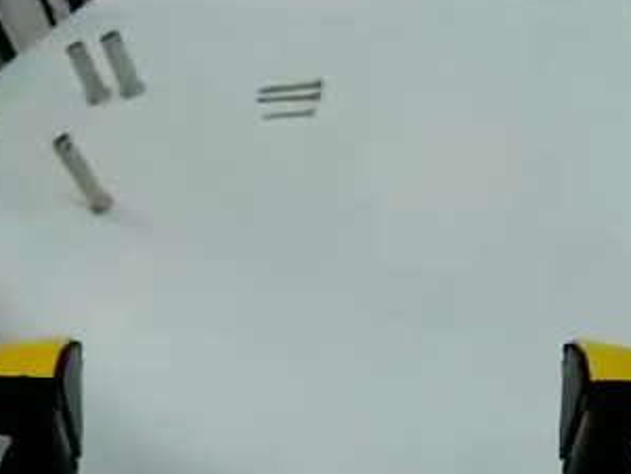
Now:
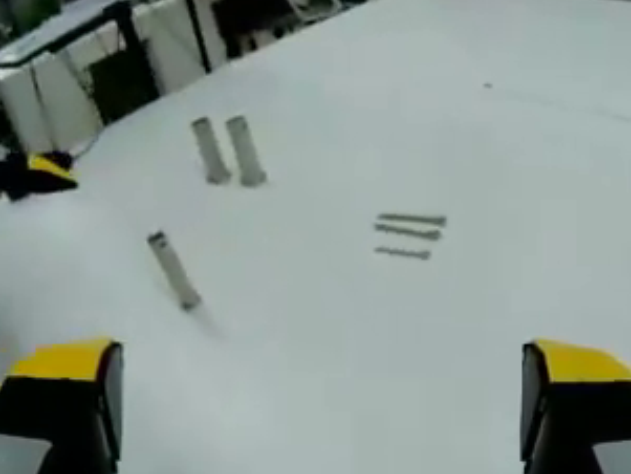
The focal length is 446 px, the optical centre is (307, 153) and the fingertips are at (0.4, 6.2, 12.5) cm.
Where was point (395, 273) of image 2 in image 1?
[285, 134]
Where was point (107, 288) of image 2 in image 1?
[28, 208]
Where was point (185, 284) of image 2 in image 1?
[95, 187]
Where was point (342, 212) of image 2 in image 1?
[225, 94]
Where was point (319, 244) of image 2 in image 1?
[210, 125]
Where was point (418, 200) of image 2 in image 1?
[293, 73]
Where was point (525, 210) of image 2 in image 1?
[394, 65]
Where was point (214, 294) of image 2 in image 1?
[122, 195]
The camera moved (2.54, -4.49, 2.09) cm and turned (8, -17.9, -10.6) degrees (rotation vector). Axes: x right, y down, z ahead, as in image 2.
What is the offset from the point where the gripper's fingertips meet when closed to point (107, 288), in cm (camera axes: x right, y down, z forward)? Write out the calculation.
Match in image 1: (28, 208)
Lens distortion: too large to triangulate
Estimated depth ≈ 32.8 cm
Right of the camera ≈ -16.4 cm
Down from the camera ≈ 11.1 cm
From the fingertips = (right, down, depth) - fingertips = (-16.4, 11.1, 32.8) - (0.4, 6.2, 12.5) = (-16.8, 4.9, 20.3) cm
Would closing now pinch that exact spot? no
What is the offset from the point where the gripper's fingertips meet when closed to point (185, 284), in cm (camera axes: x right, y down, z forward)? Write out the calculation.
Match in image 1: (95, 187)
Lens distortion: too large to triangulate
Estimated depth ≈ 28.8 cm
Right of the camera ≈ -8.4 cm
Down from the camera ≈ 9.0 cm
From the fingertips = (right, down, depth) - fingertips = (-8.4, 9.0, 28.8) - (0.4, 6.2, 12.5) = (-8.8, 2.8, 16.3) cm
Would closing now pinch that exact spot? no
